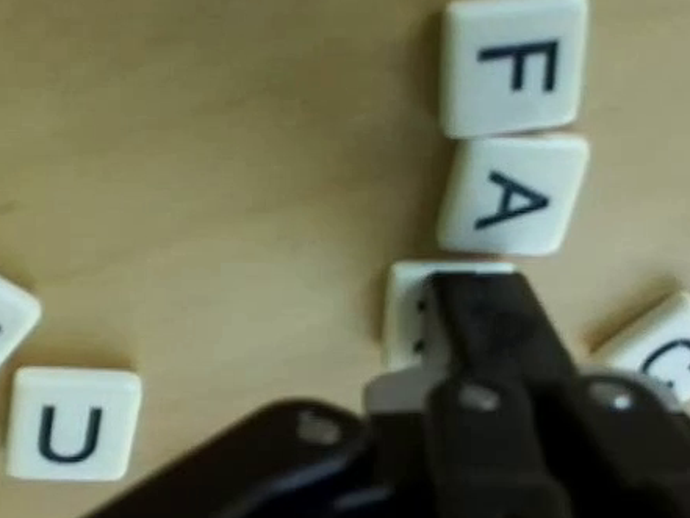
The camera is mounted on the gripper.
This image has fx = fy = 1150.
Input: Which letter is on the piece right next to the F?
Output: A
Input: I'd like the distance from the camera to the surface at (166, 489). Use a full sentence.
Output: Measured from the camera, the surface at (166, 489) is 110 mm away.
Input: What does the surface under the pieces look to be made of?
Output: It looks like light-coloured wood.
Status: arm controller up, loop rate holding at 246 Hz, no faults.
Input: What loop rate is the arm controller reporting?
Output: The loop rate is 246 Hz.
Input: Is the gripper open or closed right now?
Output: It looks closed.
